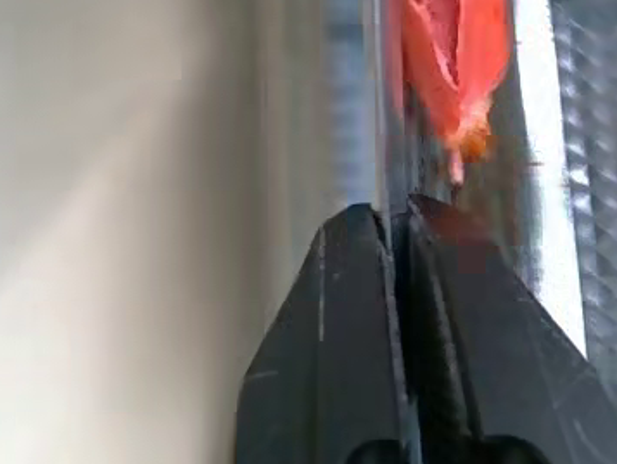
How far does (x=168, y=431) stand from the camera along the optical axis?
0.637ft

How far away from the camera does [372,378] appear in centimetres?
6.3

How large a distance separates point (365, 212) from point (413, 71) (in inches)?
0.84

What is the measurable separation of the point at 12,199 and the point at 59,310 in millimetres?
28

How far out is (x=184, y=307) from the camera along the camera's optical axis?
0.203 m

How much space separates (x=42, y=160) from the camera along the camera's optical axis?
164 millimetres

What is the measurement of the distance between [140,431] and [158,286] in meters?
0.038

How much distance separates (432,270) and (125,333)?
12.8 centimetres

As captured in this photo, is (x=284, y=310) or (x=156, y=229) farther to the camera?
(x=156, y=229)

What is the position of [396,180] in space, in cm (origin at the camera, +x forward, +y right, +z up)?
(9.4, 1.2, 0.7)

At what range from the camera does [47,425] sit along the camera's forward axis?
0.158m

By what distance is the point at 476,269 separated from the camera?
0.241 feet

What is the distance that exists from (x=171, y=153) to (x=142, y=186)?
0.014 metres

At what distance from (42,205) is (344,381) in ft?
0.399

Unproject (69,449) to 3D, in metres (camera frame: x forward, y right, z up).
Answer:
(0.164, -0.054, -0.049)

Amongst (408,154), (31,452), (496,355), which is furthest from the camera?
(31,452)

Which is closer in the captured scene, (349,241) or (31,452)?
(349,241)

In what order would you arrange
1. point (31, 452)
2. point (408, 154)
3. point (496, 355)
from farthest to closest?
point (31, 452)
point (408, 154)
point (496, 355)

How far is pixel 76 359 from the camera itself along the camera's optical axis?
0.553 feet

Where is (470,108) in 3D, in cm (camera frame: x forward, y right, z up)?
(9.0, 2.2, 1.7)

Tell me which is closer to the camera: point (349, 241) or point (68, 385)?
point (349, 241)

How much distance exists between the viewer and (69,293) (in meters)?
0.168

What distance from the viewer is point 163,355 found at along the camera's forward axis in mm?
195
